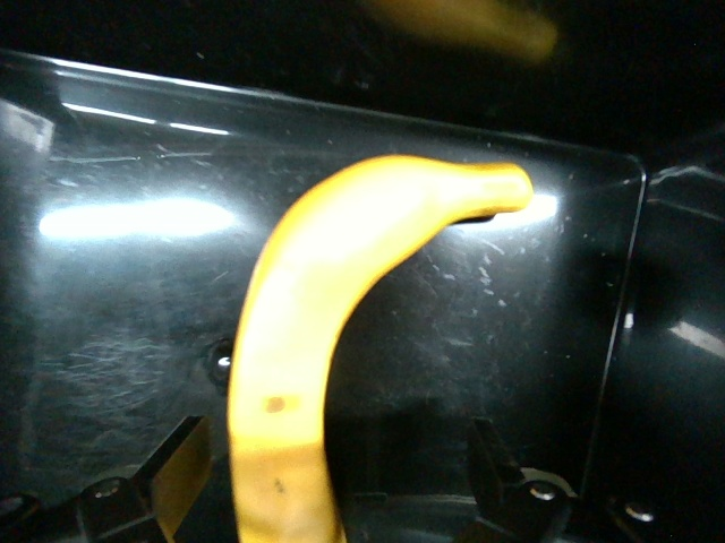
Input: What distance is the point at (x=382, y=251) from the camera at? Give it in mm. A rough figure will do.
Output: 136
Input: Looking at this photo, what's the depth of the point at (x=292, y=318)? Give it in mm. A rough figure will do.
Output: 133
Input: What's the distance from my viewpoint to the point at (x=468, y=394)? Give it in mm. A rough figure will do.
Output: 175
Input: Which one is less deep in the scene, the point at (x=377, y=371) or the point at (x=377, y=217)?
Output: point at (x=377, y=217)
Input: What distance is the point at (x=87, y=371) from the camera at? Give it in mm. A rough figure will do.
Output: 177
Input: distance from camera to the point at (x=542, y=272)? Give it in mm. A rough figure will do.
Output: 172
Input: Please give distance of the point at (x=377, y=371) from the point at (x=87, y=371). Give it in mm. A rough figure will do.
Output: 118
